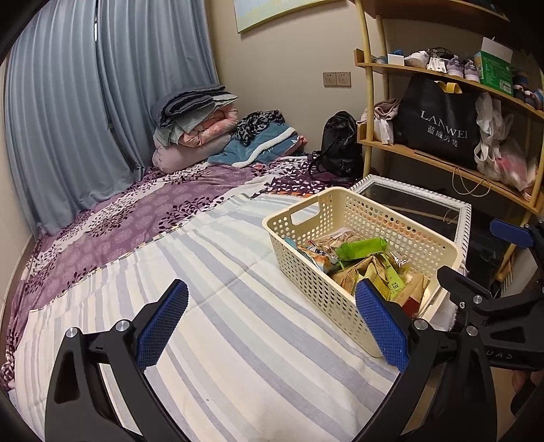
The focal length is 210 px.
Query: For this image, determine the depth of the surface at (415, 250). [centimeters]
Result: 28.6
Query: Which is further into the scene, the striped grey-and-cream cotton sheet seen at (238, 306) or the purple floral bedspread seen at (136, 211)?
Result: purple floral bedspread
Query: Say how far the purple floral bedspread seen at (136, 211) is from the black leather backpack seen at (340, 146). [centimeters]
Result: 103.3
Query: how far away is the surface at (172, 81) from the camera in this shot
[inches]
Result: 50.5
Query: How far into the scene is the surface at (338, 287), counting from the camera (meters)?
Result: 0.214
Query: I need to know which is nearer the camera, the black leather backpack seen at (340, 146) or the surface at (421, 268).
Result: surface at (421, 268)
